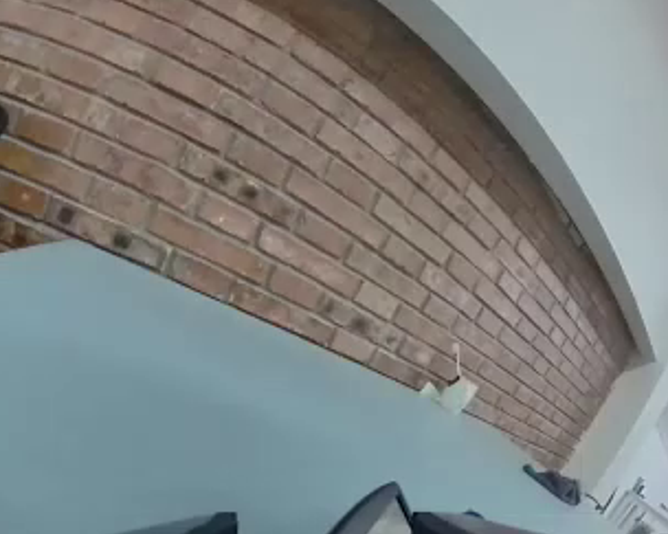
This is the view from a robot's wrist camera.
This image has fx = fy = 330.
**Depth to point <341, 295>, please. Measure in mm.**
716 millimetres, roughly.

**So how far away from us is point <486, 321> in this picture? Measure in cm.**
89.5 centimetres or so.

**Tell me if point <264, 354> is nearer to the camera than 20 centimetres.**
no

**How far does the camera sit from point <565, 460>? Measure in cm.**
It's 128.5 centimetres away.

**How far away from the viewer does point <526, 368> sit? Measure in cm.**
About 101.2 centimetres from the camera.

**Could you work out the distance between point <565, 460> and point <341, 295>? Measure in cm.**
Looks like 156.1 centimetres.

